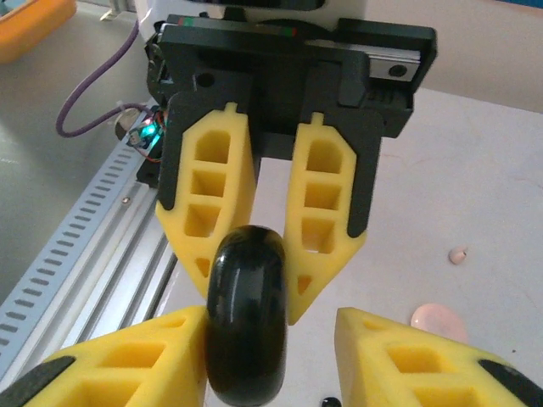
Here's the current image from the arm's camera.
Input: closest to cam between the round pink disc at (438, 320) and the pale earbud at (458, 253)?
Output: The round pink disc.
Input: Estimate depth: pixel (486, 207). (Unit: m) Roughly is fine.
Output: Approximately 0.43 metres.
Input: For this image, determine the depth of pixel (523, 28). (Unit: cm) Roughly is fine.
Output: Approximately 54 centimetres.
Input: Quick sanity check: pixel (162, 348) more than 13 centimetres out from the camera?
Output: No.
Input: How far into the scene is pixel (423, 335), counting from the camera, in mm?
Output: Approximately 73 millimetres.
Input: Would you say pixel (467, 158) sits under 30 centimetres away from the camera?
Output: No.
